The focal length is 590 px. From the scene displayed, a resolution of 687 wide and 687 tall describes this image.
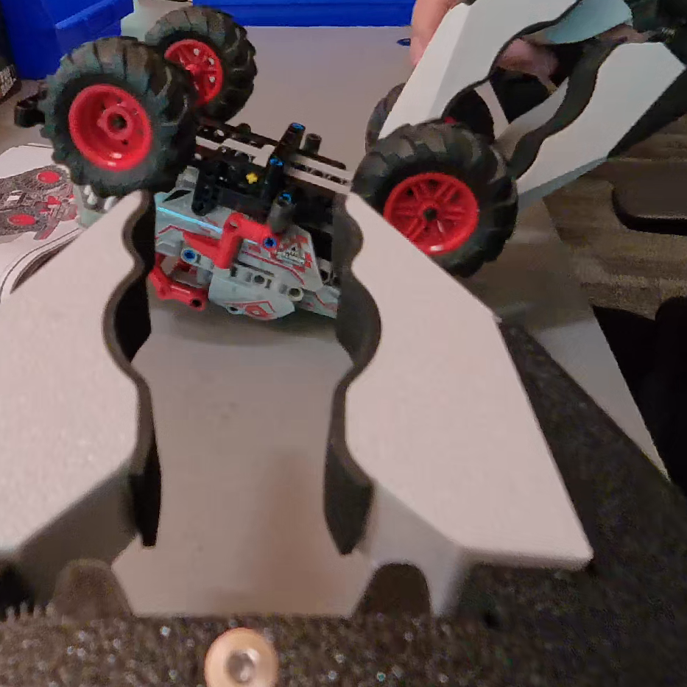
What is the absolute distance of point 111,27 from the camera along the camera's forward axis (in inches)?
24.33

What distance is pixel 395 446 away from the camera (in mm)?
79

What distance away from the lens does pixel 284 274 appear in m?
0.236

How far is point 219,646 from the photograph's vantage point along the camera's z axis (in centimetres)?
5.5

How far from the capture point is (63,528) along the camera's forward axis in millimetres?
64

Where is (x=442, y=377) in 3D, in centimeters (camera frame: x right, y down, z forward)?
(1.3, 0.4, 9.0)

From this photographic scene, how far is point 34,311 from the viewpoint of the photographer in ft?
0.292

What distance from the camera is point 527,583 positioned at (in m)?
0.069

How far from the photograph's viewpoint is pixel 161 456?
0.707 ft

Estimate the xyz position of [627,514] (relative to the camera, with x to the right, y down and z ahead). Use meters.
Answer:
(0.030, 0.018, 0.077)

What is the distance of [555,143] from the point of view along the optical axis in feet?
0.729
